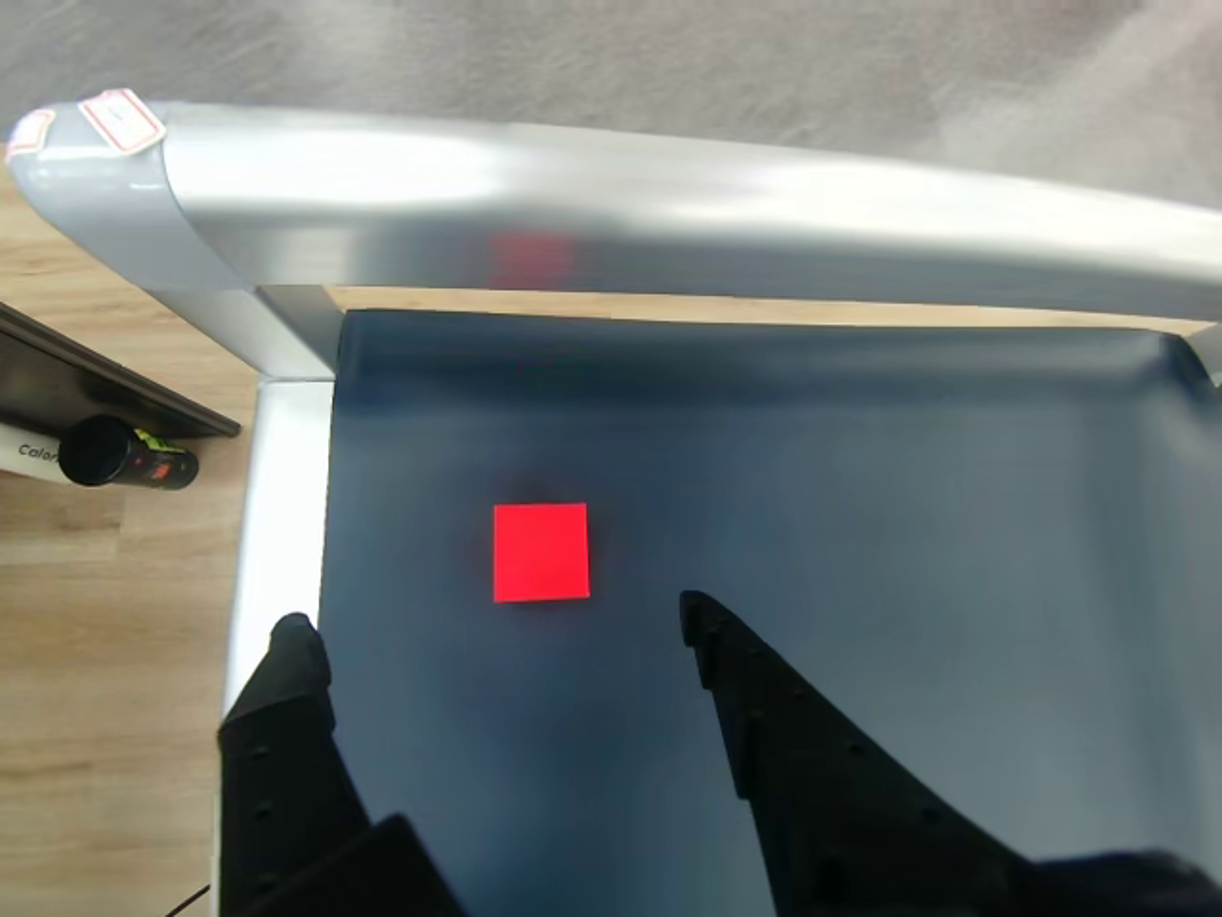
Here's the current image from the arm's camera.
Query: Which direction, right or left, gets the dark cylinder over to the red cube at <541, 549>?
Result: right
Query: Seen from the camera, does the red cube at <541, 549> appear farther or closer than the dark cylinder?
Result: closer
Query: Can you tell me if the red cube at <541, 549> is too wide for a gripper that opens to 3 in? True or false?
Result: false
